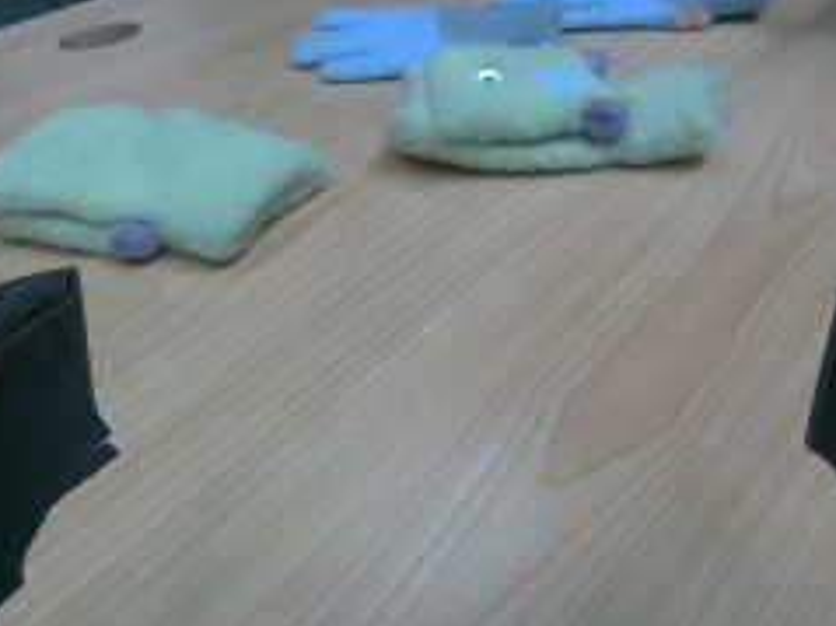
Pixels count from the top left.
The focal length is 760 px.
The range from the camera to the pale green plush toy located at (512, 110) is 10 inches.
The fuzzy blue glove located at (369, 40) sits 15 inches from the camera.
Taking its longest dimension, the pale green plush toy located at (512, 110) measures about 4 inches.
